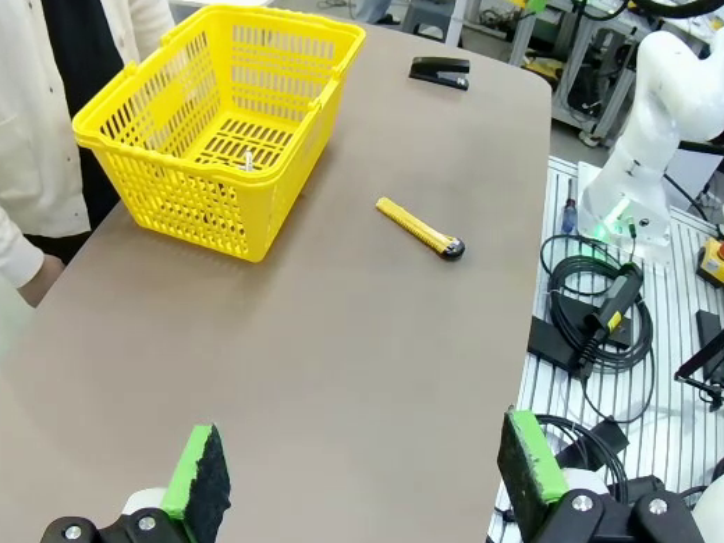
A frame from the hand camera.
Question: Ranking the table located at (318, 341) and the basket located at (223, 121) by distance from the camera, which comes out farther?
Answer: The basket is further away.

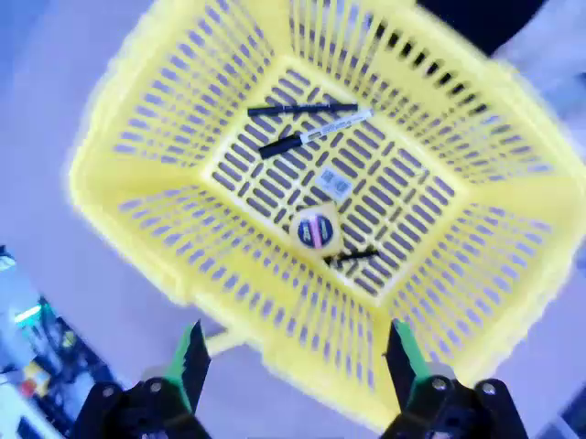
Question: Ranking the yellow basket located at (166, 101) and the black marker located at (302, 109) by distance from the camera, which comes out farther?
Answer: The black marker is further away.

